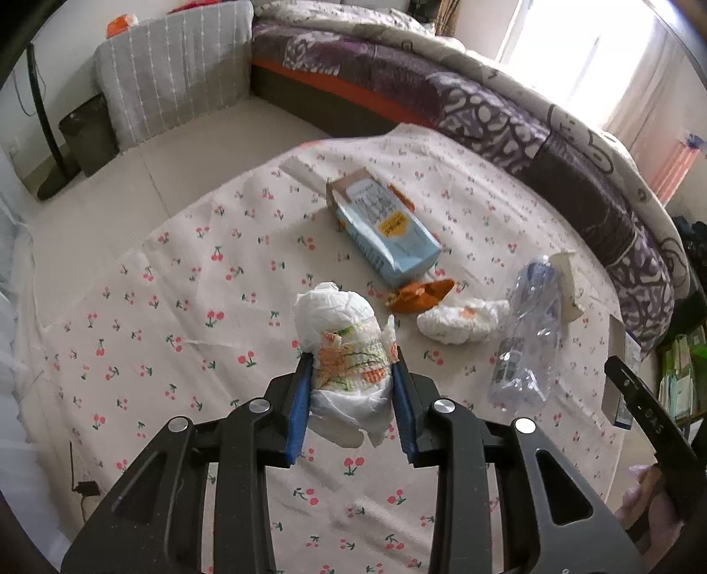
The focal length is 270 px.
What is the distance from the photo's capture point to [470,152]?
0.422m

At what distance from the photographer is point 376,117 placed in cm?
63.1

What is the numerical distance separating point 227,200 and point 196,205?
0.038 m

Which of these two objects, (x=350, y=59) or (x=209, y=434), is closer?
(x=209, y=434)

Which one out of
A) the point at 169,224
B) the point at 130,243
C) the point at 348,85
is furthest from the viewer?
the point at 348,85

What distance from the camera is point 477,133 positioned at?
18.45 inches

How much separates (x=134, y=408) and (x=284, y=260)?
19.2 cm

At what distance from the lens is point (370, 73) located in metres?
0.548

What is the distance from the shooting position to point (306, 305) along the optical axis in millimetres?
113

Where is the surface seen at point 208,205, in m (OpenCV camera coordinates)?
(-0.160, -0.092, 0.261)

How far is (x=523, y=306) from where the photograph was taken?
22.1cm

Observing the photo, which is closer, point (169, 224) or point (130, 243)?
point (169, 224)

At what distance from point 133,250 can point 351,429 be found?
277 mm

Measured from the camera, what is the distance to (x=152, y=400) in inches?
6.26

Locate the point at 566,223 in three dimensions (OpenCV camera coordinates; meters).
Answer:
(0.399, -0.123, 0.384)

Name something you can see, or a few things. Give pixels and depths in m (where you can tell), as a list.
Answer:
- light-blue carton (387, 232): 0.245 m
- crushed clear bottle (528, 340)
- crumpled tissue (462, 319): 0.212 m

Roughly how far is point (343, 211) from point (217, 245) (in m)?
0.126

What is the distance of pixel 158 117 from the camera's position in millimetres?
714
